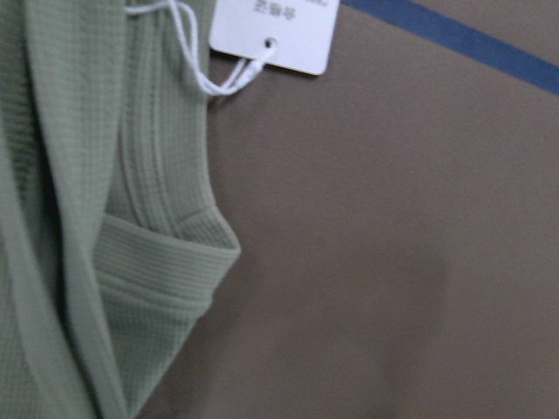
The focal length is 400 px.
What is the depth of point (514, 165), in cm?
15.8
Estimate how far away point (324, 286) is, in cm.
15.1
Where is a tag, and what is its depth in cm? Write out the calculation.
Pixel: (275, 30)
Edge pixels: (213, 15), (332, 39)
Apparent size = sqrt((332 - 213)^2 + (39 - 15)^2) = 121 px
Physical size ≈ 4.1 cm
Depth = focal length * physical size / apparent size = 400 * 4.1 / 121 = 13.6 cm
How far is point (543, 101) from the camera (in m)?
0.16
